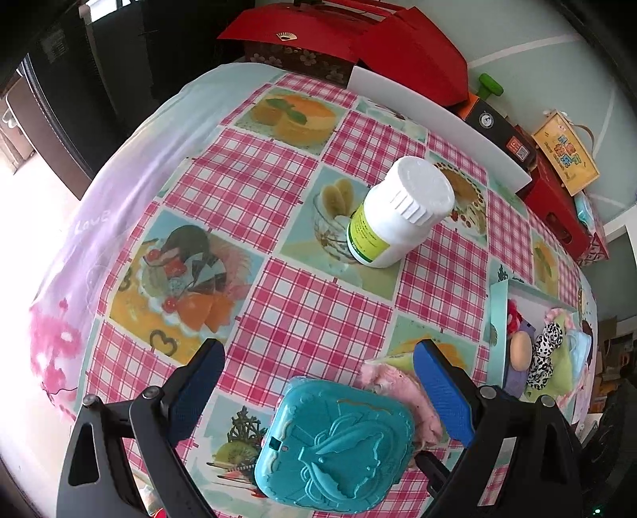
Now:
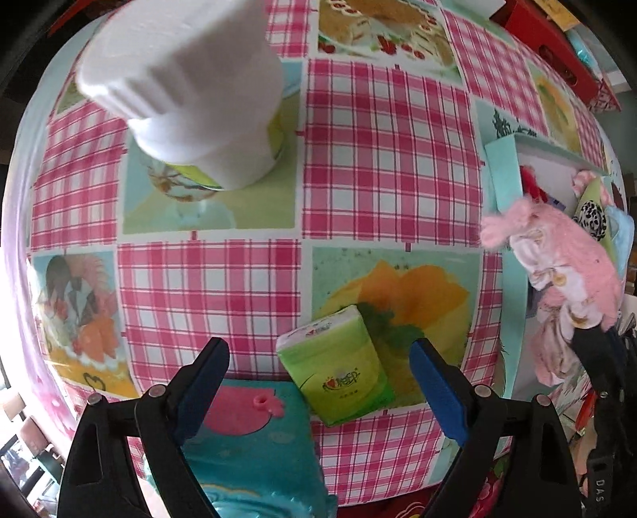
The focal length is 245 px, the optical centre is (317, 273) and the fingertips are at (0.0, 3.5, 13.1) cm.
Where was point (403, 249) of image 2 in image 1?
[439, 331]
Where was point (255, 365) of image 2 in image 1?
[338, 377]
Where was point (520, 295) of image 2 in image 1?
[498, 379]
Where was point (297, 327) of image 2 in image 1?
[376, 357]
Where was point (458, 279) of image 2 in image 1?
[463, 357]
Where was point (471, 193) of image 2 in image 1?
[477, 311]
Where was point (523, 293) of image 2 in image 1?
[500, 375]
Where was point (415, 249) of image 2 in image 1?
[444, 333]
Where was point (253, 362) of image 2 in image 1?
[339, 374]
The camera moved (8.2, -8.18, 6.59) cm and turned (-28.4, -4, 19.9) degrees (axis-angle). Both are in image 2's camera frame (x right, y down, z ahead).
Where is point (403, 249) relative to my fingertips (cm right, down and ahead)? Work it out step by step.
Match in image 1: (439, 331)
Lens distortion: significant, but it mostly cancels in the depth
Without the rotation = (439, 331) rotated by (28.4, 4, -19.9) degrees = (460, 156)
Shift in y = 156 - 249 = -93 px
Pixels from centre = 156 - 273 = -117 px
Depth = (focal length · move down - pixels from centre · move ahead) / shift = (245 · (-8.18) - (-117) · 6.59) / (-93) = (-2004.1 - (-771.03)) / (-93) = -1233.07 / (-93) = 13.3 cm
Right of the camera ≈ 4.9 cm
Down from the camera ≈ -1.4 cm
Offset = (right, down, depth) - fingertips = (4.9, -1.4, 13.3) - (0.0, 3.5, 13.1) = (4.9, -4.9, 0.2) cm
If I closed now, would that point be between the fingertips? no
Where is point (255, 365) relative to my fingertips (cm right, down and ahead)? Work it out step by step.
Match in image 1: (338, 377)
Lens distortion: small
Without the rotation = (338, 377) rotated by (28.4, 4, -19.9) degrees = (365, 237)
Shift in y = 237 - 365 = -128 px
Pixels from centre = 237 - 273 = -36 px
Depth = (focal length · move down - pixels from centre · move ahead) / shift = (245 · (-8.18) - (-36) · 6.59) / (-128) = (-2004.1 - (-237.24)) / (-128) = -1766.86 / (-128) = 13.8 cm
Right of the camera ≈ -3.8 cm
Down from the camera ≈ 5.6 cm
Offset = (right, down, depth) - fingertips = (-3.8, 5.6, 13.8) - (0.0, 3.5, 13.1) = (-3.8, 2.1, 0.7) cm
If I closed now, would that point be between the fingertips? no
